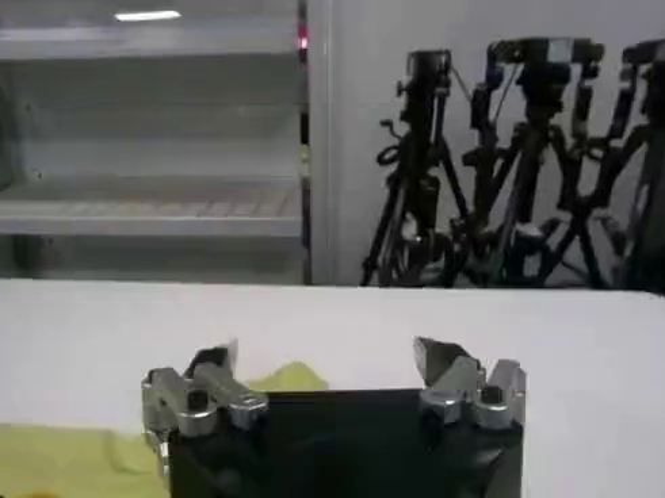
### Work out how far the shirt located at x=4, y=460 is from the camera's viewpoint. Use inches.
Roughly 10.4 in.

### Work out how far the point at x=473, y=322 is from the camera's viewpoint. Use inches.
Roughly 16.7 in.

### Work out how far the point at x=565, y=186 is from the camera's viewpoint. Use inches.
Roughly 43.3 in.

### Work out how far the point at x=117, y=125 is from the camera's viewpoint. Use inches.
Roughly 49.2 in.

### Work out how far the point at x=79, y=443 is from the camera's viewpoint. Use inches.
Roughly 11.0 in.

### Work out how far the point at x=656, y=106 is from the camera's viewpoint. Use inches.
Roughly 38.8 in.

